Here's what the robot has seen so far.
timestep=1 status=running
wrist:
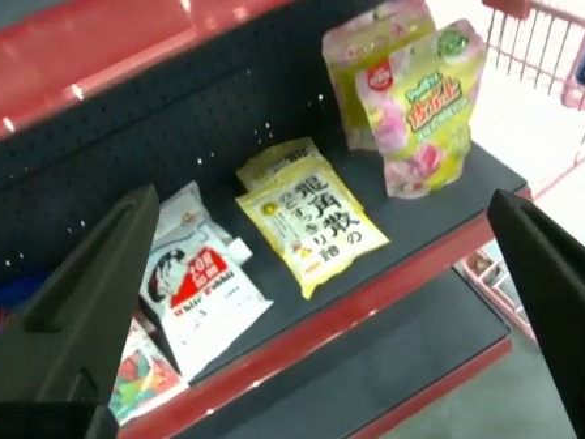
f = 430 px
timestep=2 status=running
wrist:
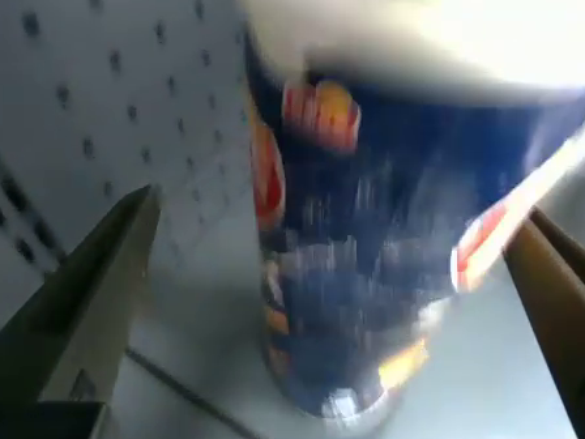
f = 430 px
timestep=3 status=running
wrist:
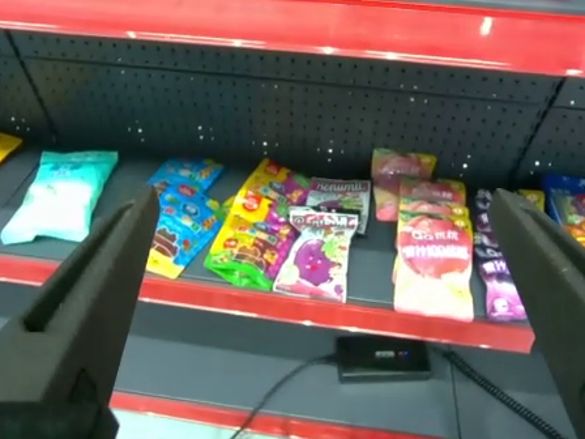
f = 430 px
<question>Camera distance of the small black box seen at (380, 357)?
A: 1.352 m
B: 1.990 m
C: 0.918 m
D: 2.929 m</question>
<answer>C</answer>
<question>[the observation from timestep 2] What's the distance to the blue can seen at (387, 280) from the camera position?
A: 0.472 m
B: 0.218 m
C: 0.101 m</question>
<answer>C</answer>
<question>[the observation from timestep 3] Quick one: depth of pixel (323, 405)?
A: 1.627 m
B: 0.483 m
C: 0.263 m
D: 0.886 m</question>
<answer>D</answer>
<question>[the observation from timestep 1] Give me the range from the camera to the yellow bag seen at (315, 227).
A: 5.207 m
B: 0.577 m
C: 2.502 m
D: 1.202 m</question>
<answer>B</answer>
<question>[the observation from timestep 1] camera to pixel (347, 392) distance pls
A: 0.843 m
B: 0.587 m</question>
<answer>A</answer>
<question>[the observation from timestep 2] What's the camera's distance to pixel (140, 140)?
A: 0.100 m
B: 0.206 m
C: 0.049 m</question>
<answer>B</answer>
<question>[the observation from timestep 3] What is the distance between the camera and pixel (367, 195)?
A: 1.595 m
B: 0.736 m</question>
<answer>B</answer>
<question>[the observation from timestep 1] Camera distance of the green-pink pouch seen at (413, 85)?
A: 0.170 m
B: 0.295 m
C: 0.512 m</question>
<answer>C</answer>
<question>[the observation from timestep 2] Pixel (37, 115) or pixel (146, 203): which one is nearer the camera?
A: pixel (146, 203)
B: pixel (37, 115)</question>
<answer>A</answer>
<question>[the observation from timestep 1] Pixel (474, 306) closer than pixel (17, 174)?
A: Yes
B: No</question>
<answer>B</answer>
